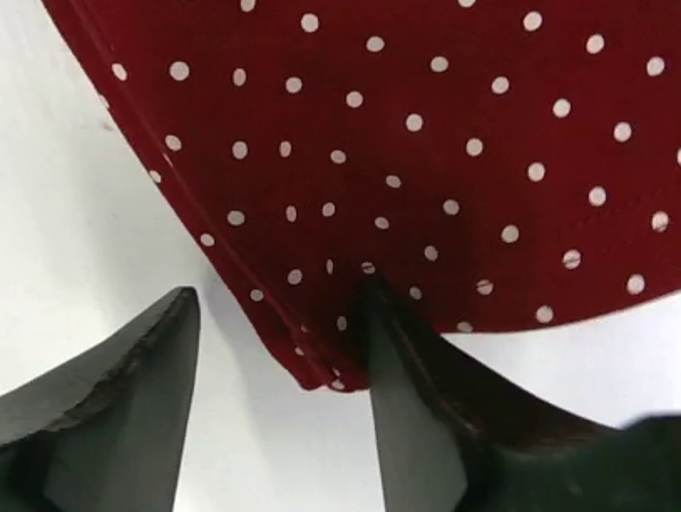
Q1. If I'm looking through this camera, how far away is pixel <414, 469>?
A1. From the viewpoint of this photo, pixel <414, 469> is 9.3cm away.

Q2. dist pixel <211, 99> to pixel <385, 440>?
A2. Pixel <385, 440> lies at a distance from pixel <211, 99> of about 7.4cm.

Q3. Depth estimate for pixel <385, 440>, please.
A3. Pixel <385, 440> appears at a camera distance of 12.8cm.

